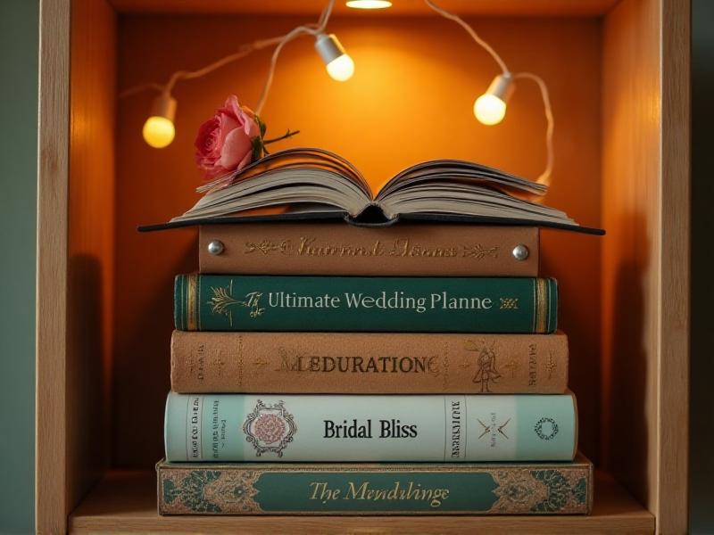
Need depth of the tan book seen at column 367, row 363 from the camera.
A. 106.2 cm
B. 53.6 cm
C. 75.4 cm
C.
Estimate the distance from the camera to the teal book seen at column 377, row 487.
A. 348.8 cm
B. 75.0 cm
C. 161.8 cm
B.
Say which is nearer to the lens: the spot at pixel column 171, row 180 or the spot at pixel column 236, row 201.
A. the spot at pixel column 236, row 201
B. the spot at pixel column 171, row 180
A.
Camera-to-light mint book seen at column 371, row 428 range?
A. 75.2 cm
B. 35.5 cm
A.
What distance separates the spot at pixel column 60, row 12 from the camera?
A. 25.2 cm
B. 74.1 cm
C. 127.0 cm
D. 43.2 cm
B.
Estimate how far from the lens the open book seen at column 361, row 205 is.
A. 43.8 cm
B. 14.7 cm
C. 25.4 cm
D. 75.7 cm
D.
